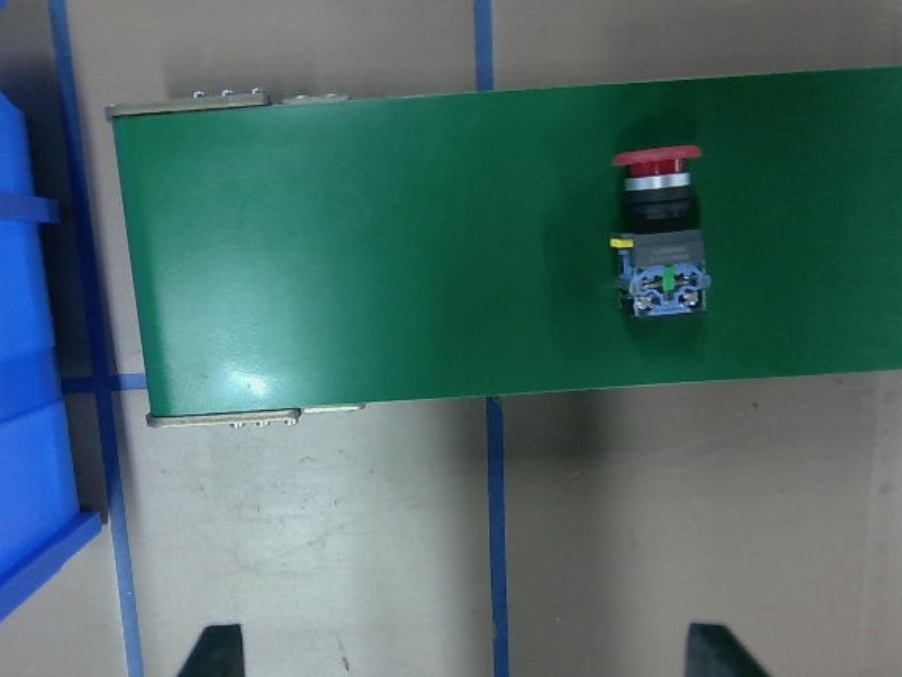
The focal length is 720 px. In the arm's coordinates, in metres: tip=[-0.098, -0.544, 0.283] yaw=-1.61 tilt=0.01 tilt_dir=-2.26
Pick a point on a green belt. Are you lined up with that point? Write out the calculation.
Green belt: at (411, 233)
Going straight down, the gripper lands at: (435, 415)
Offset right in the picture ≈ -0.011 m
Offset up in the picture ≈ 0.105 m
Picture right, in the arm's axes = (cos(yaw), sin(yaw)) = (cos(-1.61), sin(-1.61)) = (-0.039, -0.999)
Picture up, in the arm's axes = (-sin(yaw), cos(yaw)) = (0.999, -0.039)
Move = offset right * picture right + offset up * picture up = -0.011 * (-0.039, -0.999) + 0.105 * (0.999, -0.039) = (0.105, 0.007) m
Goal = tip + move = (-0.098, -0.544) + (0.105, 0.007) = (0.007, -0.537) m
Distance to move = sqrt(0.105^2 + 0.007^2) = 0.105 m
Lined up (within 0.02 m)? 0.105 >= 0.02, so no
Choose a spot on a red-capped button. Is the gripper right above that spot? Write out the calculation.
Red-capped button: at (660, 233)
Going straight down, the gripper lands at: (435, 415)
Offset right in the picture ≈ 0.108 m
Offset up in the picture ≈ 0.100 m
Picture right, in the arm's axes = (cos(yaw), sin(yaw)) = (cos(-1.61), sin(-1.61)) = (-0.039, -0.999)
Picture up, in the arm's axes = (-sin(yaw), cos(yaw)) = (0.999, -0.039)
Move = offset right * picture right + offset up * picture up = 0.108 * (-0.039, -0.999) + 0.100 * (0.999, -0.039) = (0.096, -0.112) m
Goal = tip + move = (-0.098, -0.544) + (0.096, -0.112) = (-0.002, -0.656) m
Distance to move = sqrt(0.096^2 + (-0.112)^2) = 0.148 m
Lined up (within 0.02 m)? 0.148 >= 0.02, so no
